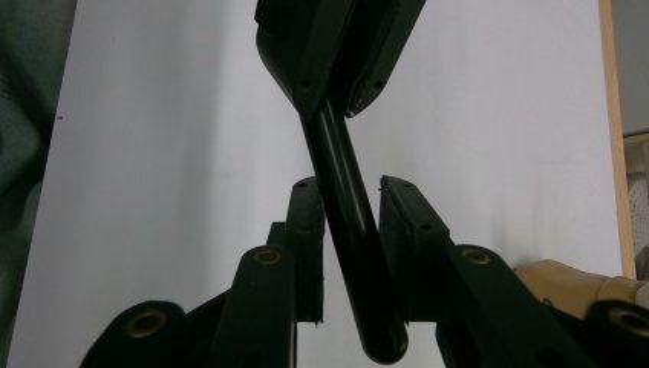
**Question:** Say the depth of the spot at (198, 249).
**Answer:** 16 cm

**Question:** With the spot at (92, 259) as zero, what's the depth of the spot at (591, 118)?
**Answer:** 22 cm

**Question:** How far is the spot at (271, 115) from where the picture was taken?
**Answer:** 19 cm

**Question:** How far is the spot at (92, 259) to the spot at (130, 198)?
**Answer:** 3 cm

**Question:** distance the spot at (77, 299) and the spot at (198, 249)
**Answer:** 5 cm

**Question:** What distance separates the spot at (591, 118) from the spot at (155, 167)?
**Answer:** 43 cm

